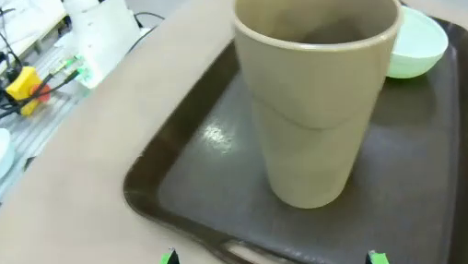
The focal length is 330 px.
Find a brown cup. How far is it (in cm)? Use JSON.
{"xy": [316, 30], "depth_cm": 19.7}
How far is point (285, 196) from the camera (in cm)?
26.1
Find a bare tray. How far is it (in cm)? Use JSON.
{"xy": [410, 202], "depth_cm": 26.2}
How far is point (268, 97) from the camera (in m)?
0.166
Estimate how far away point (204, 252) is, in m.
0.252
